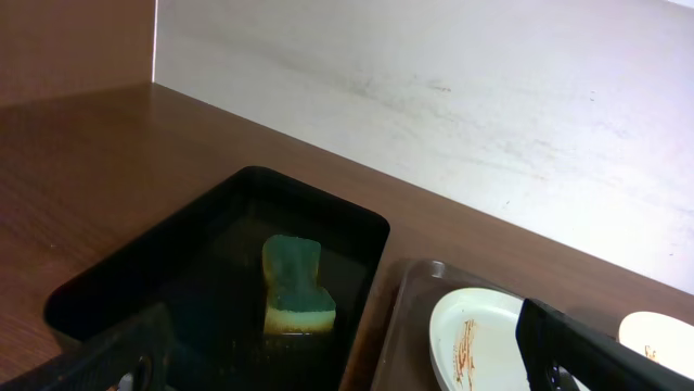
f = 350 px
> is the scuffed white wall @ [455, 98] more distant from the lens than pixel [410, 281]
yes
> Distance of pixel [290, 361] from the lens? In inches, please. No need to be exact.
It's about 10 in away.
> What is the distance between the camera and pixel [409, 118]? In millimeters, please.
Estimated at 595 mm.
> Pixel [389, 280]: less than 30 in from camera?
yes
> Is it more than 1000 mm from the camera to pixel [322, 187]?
no
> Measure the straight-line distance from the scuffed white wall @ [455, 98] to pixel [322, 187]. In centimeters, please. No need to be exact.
Just about 26 cm.
